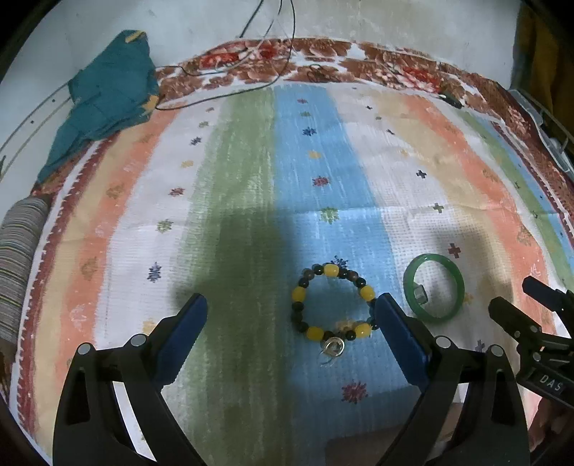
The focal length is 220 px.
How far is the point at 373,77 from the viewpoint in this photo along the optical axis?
1.570 feet

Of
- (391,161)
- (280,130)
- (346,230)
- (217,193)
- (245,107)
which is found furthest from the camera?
(245,107)

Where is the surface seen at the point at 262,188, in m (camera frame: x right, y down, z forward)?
(-0.034, -0.058, 0.258)

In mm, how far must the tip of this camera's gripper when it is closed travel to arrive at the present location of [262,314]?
63

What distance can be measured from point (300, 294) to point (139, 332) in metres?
0.16

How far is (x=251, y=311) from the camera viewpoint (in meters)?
0.18

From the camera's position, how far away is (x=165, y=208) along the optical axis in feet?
0.80

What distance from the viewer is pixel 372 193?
24.7 centimetres

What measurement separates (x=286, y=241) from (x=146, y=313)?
161 millimetres

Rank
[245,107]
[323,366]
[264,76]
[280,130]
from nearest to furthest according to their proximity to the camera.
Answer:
[323,366]
[280,130]
[245,107]
[264,76]

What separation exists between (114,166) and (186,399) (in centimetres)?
41.3

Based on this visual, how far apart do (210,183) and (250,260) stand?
126 mm

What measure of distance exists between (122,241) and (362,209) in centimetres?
29.2

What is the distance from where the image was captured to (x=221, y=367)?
15.2 cm

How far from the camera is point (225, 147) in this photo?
0.30m

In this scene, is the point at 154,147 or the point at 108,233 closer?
the point at 108,233

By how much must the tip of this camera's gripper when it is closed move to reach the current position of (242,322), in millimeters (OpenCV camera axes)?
(-41, 39, 44)

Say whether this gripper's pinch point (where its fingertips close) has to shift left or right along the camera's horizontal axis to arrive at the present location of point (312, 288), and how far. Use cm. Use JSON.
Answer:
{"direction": "right", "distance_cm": 2.0}

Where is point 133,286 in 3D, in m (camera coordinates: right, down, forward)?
(-0.168, 0.053, 0.188)

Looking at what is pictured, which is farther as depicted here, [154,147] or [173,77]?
[173,77]

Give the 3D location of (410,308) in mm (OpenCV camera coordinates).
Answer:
(111, 66, 176)

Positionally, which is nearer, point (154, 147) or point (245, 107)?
point (154, 147)

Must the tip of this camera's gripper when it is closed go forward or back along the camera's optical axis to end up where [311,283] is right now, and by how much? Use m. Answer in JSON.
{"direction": "forward", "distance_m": 0.064}

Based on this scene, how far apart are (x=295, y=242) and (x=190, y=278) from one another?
0.11 m

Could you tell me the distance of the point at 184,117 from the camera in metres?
0.38

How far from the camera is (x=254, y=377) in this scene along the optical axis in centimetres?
14.8

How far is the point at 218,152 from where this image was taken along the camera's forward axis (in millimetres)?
299
